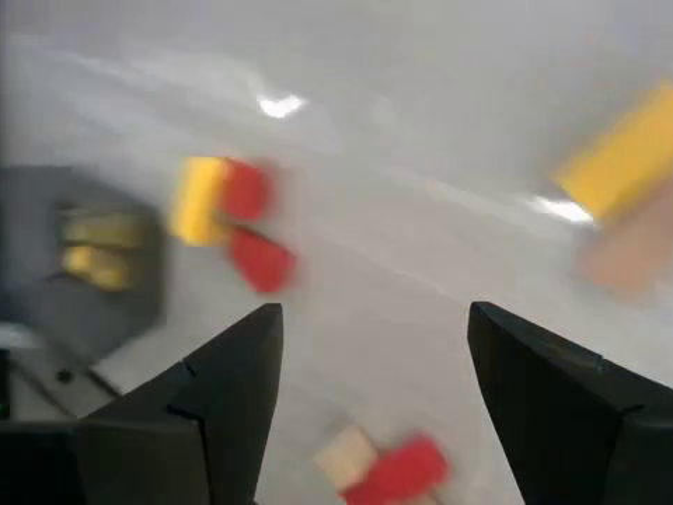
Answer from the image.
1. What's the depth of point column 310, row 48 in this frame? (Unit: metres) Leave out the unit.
0.298
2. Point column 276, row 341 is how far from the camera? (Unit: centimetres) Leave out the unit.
9.6
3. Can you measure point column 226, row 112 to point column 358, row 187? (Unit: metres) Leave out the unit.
0.126
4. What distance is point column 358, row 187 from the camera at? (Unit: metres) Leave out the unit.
0.305
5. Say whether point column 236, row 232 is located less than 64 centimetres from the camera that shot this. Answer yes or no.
Yes.
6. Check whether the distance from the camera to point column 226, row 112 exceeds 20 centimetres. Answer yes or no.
Yes.
